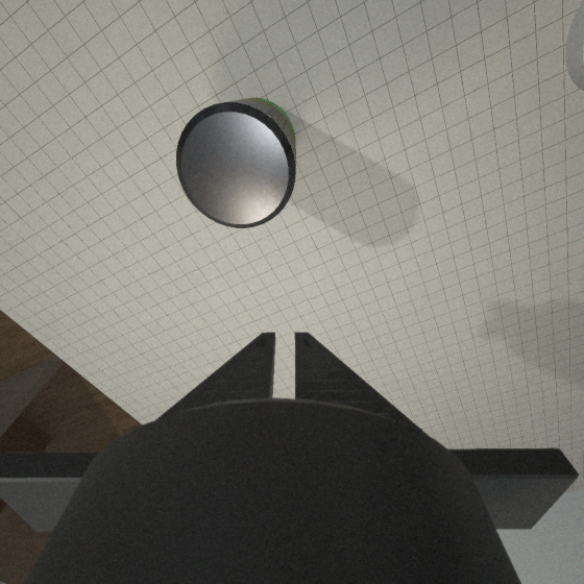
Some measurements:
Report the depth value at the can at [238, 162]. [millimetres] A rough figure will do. ~166 mm
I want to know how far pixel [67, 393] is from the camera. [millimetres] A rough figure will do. ~1582 mm
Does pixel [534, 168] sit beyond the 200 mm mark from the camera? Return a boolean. true
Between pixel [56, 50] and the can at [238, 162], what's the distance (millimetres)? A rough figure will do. ~204 mm
